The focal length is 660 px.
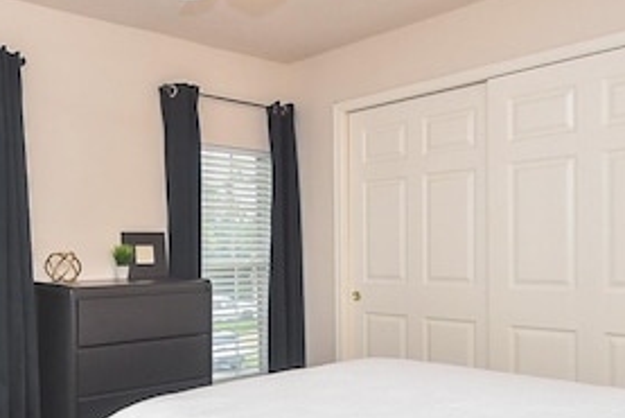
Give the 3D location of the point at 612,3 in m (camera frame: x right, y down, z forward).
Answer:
(1.30, -0.90, 3.31)

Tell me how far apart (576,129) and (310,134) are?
1643mm

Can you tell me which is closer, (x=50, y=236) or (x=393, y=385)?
(x=393, y=385)

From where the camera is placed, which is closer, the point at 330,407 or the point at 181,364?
the point at 330,407

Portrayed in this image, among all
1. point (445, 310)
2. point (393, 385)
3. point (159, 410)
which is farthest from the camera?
point (445, 310)

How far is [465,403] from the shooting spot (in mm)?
2162

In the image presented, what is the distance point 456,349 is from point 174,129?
6.56ft

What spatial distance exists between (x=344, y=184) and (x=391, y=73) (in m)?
0.72

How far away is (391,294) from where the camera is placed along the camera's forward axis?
4.07 meters

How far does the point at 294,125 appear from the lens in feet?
14.8

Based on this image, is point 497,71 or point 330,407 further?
point 497,71

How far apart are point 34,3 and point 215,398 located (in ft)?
7.57

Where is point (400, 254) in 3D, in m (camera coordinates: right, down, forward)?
(0.49, 0.28, 4.05)

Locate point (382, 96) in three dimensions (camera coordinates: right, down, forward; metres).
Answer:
(0.38, -0.66, 4.11)

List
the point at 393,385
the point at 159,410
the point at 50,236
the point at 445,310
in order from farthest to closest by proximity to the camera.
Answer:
1. the point at 445,310
2. the point at 50,236
3. the point at 393,385
4. the point at 159,410

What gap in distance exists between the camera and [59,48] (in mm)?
3351

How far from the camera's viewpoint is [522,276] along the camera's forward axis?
3.56 meters

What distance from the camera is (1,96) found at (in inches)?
116

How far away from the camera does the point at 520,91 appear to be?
3.59 metres

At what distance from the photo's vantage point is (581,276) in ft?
11.1

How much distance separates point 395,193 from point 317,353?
1172mm

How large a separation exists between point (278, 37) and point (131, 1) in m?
1.01

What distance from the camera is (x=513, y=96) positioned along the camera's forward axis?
3607 millimetres
